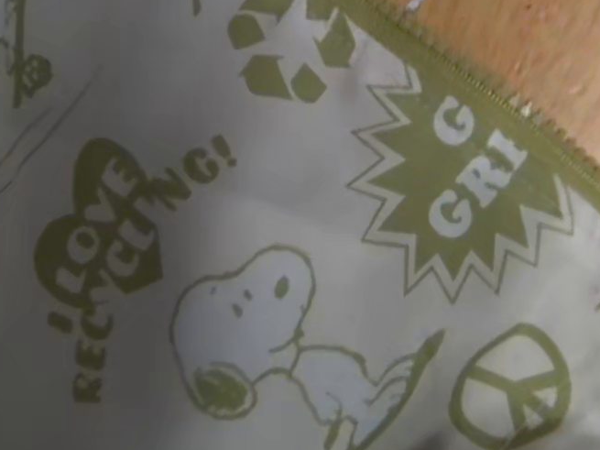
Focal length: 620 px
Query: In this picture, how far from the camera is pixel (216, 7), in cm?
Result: 14.5 cm
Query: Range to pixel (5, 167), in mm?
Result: 153 mm
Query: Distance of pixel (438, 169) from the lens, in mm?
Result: 140 mm
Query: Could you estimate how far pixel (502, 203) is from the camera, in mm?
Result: 138 mm
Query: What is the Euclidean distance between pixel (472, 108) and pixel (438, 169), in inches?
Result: 0.6 in
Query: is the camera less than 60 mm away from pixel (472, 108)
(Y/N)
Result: N
